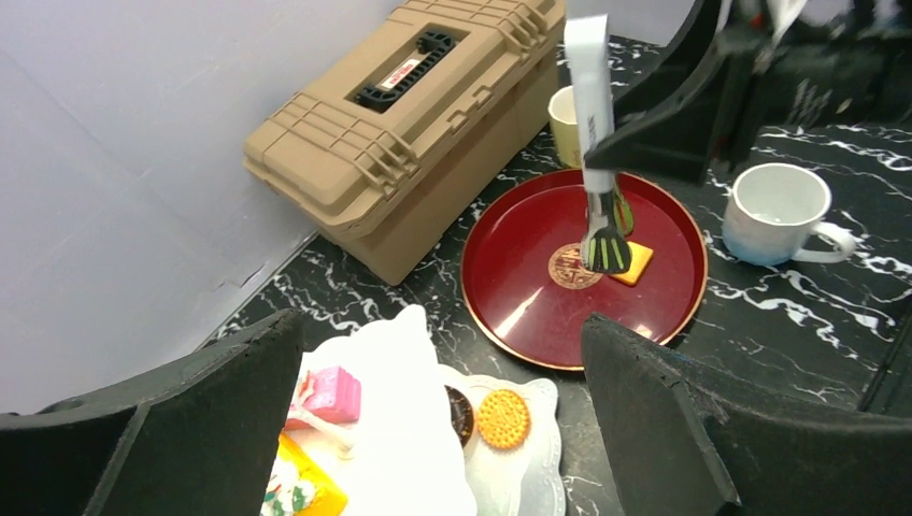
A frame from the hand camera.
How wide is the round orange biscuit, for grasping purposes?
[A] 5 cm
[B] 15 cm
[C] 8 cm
A
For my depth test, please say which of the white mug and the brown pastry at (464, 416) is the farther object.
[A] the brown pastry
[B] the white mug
B
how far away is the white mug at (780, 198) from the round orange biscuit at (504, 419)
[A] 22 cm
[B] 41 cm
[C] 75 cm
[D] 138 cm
B
